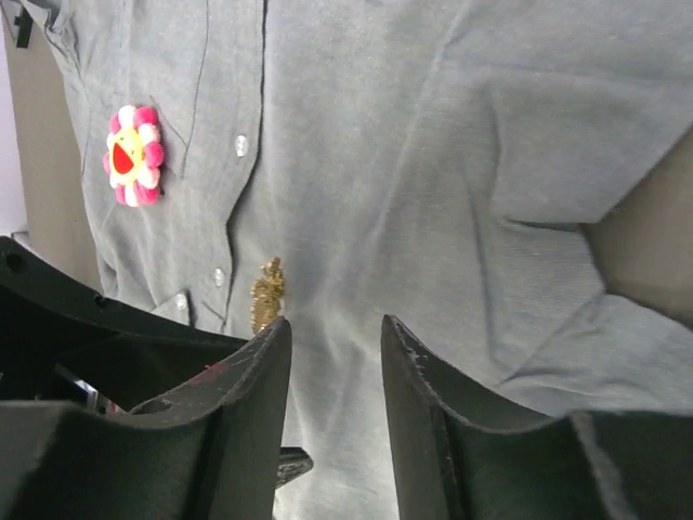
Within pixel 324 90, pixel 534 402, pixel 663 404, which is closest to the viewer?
pixel 663 404

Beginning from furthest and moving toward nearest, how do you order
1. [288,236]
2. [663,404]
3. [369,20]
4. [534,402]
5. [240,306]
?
[240,306]
[288,236]
[369,20]
[534,402]
[663,404]

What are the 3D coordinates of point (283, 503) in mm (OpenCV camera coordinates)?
(-39, 147, 258)

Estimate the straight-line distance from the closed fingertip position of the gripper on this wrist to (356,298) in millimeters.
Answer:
54

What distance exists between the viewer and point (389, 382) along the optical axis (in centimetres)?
12.2

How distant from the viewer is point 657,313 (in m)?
0.123

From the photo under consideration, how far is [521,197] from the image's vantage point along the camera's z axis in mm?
139

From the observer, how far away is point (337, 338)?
0.706ft

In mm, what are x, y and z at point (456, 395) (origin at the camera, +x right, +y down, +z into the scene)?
(21, 25, 80)

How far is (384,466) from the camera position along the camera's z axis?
0.208 metres

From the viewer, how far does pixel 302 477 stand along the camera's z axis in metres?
0.239

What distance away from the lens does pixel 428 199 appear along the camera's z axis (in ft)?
0.553

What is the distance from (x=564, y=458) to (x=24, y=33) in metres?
0.589

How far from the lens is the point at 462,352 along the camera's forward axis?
167 millimetres

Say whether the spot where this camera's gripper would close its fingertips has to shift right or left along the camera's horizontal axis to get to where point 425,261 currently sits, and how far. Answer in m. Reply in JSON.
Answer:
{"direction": "right", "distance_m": 0.036}

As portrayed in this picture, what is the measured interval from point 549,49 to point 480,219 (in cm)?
5.7

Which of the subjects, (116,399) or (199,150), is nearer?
(116,399)

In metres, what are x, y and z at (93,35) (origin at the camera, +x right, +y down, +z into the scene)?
(-0.192, -0.174, 0.319)

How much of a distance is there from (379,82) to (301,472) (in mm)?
163

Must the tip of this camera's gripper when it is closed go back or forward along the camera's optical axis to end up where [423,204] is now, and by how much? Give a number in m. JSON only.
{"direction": "forward", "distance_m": 0.021}

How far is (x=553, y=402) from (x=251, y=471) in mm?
111

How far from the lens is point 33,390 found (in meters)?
0.151

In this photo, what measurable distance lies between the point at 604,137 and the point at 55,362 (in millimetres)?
206

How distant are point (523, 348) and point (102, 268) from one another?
14.14 inches

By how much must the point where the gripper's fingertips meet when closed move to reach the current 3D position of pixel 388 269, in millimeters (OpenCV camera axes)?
(22, -18, 38)

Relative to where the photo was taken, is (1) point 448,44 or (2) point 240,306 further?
(2) point 240,306

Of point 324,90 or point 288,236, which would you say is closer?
point 324,90
